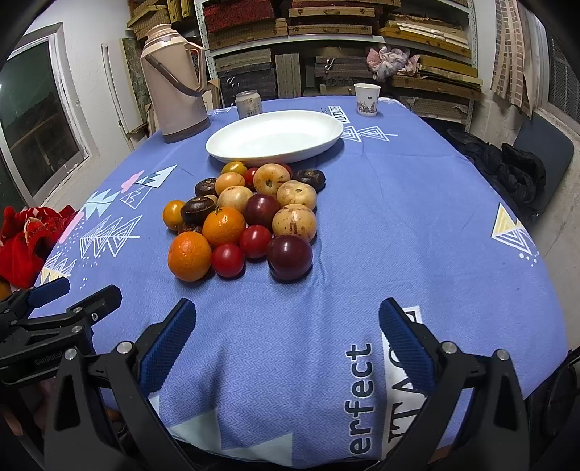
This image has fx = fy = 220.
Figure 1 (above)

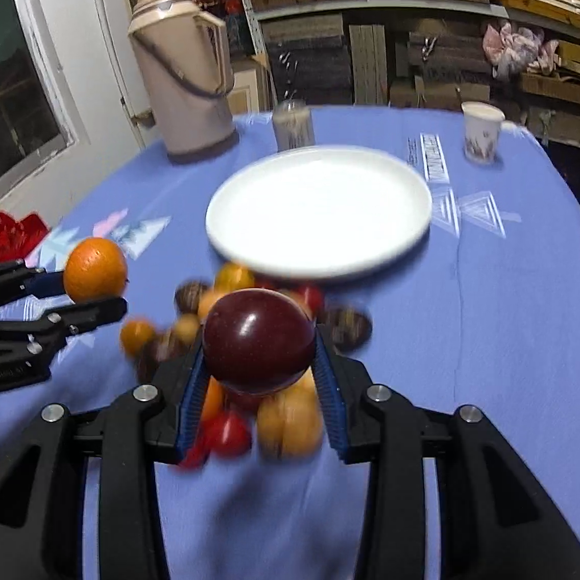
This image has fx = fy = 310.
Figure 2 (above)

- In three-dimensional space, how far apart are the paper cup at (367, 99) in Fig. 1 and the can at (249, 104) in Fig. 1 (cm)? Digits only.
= 30.2
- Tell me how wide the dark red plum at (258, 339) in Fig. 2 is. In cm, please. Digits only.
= 3.7
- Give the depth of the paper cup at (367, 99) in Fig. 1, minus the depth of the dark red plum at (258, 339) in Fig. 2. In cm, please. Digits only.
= 37.0
